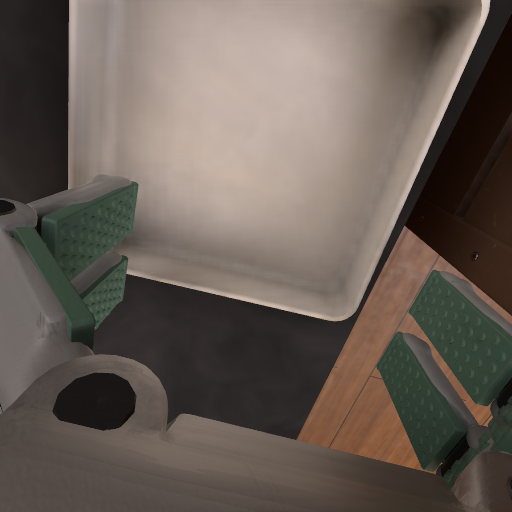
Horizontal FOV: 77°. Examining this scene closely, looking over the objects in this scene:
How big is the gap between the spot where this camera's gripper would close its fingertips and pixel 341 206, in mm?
54

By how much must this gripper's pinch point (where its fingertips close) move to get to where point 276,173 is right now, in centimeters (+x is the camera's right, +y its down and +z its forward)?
(0.4, -4.9, 1.8)

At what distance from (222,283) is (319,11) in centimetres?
11.6

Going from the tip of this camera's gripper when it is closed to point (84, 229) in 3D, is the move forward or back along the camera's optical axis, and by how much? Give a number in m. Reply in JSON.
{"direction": "back", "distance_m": 0.044}

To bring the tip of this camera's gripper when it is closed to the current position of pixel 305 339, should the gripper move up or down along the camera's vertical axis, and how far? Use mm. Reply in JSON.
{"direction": "down", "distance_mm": 37}

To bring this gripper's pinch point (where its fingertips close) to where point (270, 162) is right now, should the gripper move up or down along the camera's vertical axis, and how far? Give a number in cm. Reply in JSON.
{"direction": "up", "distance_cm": 5.3}

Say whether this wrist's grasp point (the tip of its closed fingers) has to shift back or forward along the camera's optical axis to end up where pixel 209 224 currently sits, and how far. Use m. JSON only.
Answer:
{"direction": "forward", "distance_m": 0.029}

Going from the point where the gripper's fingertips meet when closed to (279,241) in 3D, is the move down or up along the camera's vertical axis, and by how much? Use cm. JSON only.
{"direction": "up", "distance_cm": 1.8}

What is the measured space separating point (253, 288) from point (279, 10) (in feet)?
0.37

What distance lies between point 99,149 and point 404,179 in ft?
0.42

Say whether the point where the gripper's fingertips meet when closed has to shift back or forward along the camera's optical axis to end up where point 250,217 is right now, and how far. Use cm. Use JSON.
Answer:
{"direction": "forward", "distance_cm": 2.7}

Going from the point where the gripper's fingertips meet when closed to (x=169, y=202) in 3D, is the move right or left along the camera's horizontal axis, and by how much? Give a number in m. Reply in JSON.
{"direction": "left", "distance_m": 0.047}

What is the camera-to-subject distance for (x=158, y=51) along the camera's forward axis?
12.9cm

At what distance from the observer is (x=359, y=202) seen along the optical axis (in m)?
0.15

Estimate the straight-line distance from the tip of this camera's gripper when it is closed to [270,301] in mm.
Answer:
20

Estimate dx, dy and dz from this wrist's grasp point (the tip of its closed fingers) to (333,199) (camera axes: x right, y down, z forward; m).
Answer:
(0.030, -0.038, 0.022)

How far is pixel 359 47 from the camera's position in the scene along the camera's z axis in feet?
0.41

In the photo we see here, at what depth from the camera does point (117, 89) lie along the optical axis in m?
0.14

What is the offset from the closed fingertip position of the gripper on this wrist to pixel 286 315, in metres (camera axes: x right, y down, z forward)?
(0.011, 0.022, 0.052)

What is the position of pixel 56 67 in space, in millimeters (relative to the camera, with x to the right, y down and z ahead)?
(-84, -79, 136)
